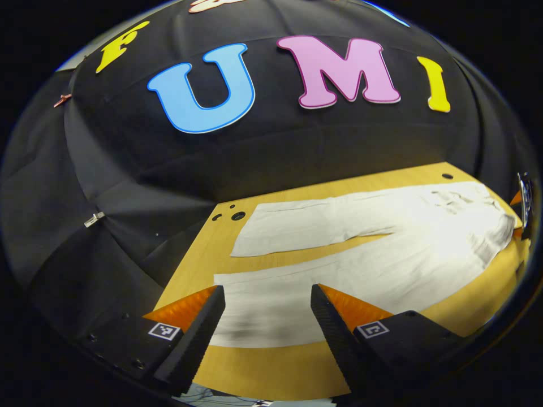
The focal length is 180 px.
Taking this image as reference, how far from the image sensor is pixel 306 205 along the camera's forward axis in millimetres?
582

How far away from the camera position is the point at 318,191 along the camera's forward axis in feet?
2.14

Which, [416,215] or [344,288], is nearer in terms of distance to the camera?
[344,288]

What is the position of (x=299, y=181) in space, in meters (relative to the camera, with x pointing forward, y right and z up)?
(0.674, 0.106, 0.096)

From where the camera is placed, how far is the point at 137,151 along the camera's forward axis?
1.730ft

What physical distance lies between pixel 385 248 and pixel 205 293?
0.37 meters

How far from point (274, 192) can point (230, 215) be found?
205 millimetres

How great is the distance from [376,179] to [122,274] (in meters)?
1.12

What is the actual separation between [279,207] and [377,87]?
583mm

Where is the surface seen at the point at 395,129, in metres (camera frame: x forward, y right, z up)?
(0.479, 0.438, 0.300)

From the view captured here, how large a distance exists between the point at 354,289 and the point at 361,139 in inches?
20.45

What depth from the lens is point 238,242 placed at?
1.635ft

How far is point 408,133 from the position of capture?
480mm

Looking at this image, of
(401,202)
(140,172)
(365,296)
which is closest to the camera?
(365,296)

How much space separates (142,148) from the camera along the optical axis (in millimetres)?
523

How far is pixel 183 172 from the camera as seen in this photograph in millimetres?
620

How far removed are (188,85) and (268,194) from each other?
0.56 meters

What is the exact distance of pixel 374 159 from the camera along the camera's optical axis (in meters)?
0.58

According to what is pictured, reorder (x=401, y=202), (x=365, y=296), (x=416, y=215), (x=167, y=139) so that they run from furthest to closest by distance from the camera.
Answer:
(x=167, y=139) → (x=401, y=202) → (x=416, y=215) → (x=365, y=296)

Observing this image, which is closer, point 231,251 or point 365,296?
point 365,296

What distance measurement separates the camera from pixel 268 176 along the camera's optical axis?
0.66 m

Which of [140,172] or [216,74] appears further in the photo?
[140,172]

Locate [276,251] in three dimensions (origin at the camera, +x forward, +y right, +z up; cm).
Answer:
(42.8, 1.2, -13.3)
